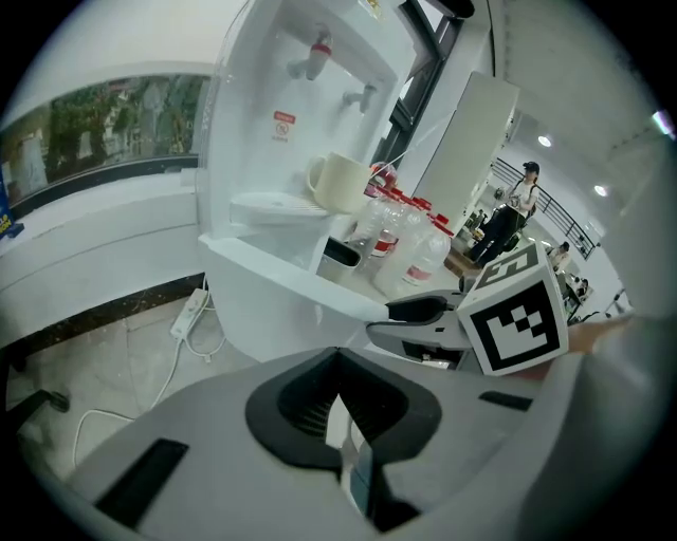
Euclidean distance the power strip at (193, 312) to the door at (287, 279)	49 centimetres
camera-nearest of the power strip at (193, 312) and the door at (287, 279)	The door
depth reading for pixel (324, 124)	21 centimetres
